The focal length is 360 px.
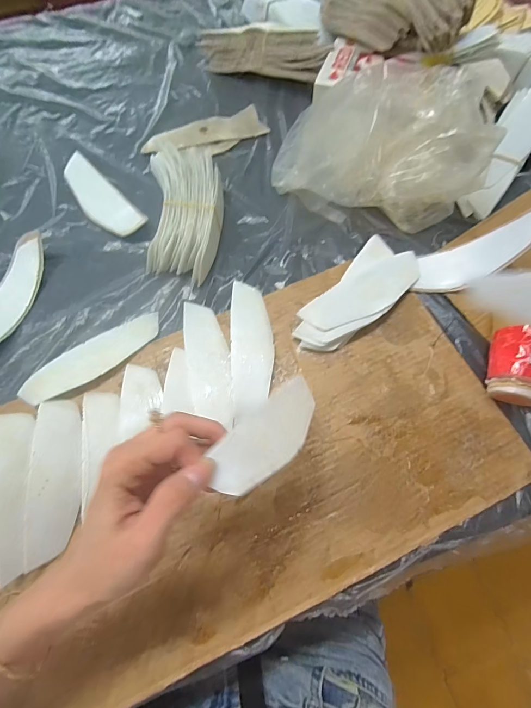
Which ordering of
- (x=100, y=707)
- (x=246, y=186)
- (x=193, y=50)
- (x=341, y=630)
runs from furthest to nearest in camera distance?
(x=193, y=50) → (x=246, y=186) → (x=341, y=630) → (x=100, y=707)

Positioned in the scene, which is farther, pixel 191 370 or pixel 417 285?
pixel 417 285

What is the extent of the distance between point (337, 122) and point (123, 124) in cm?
33.0

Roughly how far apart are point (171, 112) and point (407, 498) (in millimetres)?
600

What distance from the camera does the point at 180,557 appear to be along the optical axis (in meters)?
0.32

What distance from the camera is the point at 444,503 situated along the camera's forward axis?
0.33 m

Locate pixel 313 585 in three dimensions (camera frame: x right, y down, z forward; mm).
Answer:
(41, 198, 308)

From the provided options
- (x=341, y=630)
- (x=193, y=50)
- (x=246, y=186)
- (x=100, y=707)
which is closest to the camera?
(x=100, y=707)

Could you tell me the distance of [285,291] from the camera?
421 millimetres

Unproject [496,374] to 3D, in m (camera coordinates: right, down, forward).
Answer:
(0.224, 0.020, 0.349)

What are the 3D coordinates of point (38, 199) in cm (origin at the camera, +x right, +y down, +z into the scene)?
(-29.9, -20.4, 47.5)

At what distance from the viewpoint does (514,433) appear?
1.145 feet

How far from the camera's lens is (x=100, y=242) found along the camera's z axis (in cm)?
45.0

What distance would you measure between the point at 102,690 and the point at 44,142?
0.64 metres

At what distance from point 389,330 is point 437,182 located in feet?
0.53

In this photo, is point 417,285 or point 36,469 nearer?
point 36,469

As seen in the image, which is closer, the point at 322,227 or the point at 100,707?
the point at 100,707

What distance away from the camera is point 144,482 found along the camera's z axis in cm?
21.5

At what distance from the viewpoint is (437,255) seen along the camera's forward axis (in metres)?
0.41

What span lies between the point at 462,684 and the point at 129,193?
125.4 cm

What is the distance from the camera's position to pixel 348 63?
467mm

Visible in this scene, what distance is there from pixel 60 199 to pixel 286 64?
0.37m

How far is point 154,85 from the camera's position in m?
0.56
